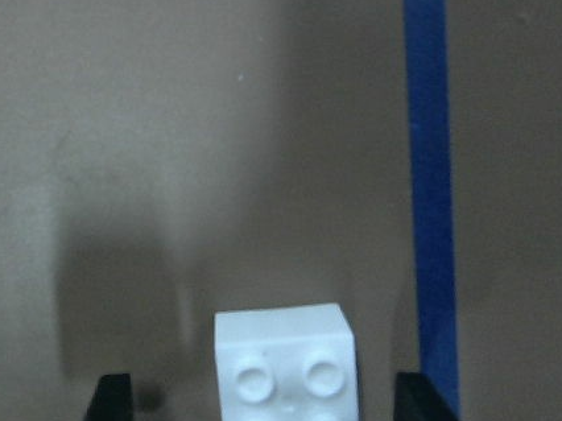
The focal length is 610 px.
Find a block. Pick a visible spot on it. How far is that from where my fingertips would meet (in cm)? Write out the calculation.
Where the fingertips would meet: at (268, 394), depth ≈ 16.0 cm
Block: at (284, 360), depth ≈ 14.8 cm
Forward = object depth - fingertip depth = 14.8 - 16.0 = -1.2 cm
Right of the fingertips ≈ 0.3 cm
Down from the fingertips ≈ -1.2 cm
Total distance = √(forward² + right² + down²) = √((-1.2)² + 0.3² + (-1.2)²) = 1.7 cm
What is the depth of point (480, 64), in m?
0.156
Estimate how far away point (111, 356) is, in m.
0.168
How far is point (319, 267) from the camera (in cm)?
16.5
